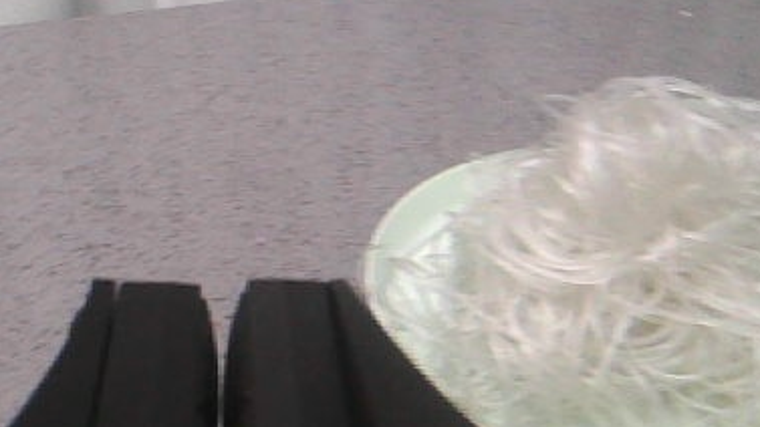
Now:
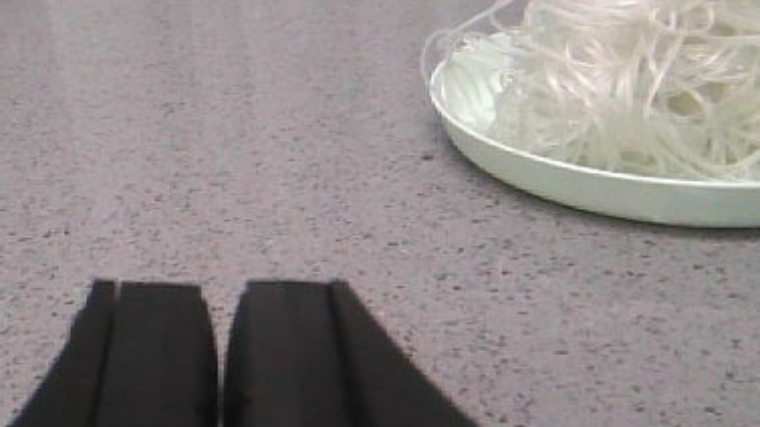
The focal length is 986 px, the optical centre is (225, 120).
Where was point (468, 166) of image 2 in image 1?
hidden
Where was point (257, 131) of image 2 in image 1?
hidden
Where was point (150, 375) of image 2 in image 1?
on the gripper
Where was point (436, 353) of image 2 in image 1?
out of view
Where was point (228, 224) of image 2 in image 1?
out of view
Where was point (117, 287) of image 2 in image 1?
on the gripper
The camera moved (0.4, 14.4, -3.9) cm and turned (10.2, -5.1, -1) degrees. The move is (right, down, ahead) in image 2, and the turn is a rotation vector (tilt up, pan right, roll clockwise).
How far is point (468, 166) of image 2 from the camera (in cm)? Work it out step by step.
Same point in image 1: hidden, so can't triangulate
Depth by eye ≈ 37.6 cm
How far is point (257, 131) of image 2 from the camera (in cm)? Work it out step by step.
Same point in image 1: hidden, so can't triangulate
Depth by eye ≈ 42.5 cm
